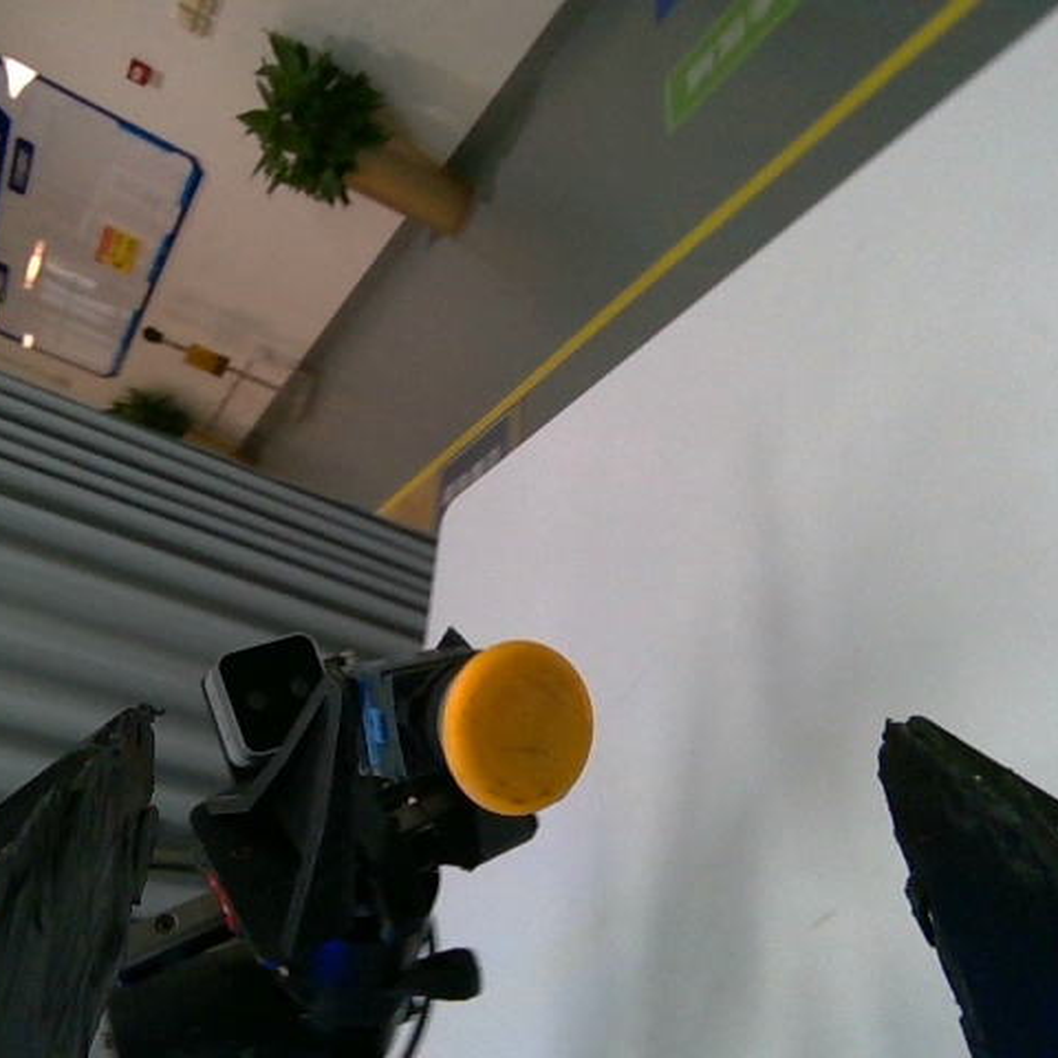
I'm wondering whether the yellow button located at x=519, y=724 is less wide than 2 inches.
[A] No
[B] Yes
B
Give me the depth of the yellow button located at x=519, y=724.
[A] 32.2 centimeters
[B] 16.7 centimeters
B
